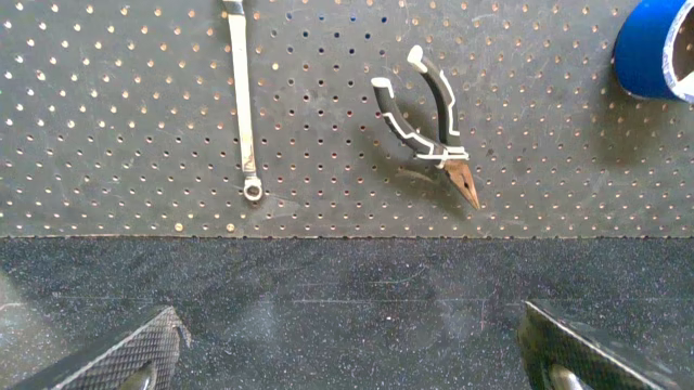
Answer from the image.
For the fingers to point right at the blue tape roll at pixel (644, 47), the wrist-cam view says move up.
The wrench at pixel (240, 57) sits 25.8 centimeters from the gripper's fingertips.
The fingertips would draw even with the blue tape roll at pixel (644, 47) after a forward move of 24.6 centimeters.
To line up with the blue tape roll at pixel (644, 47), the gripper must shift right.
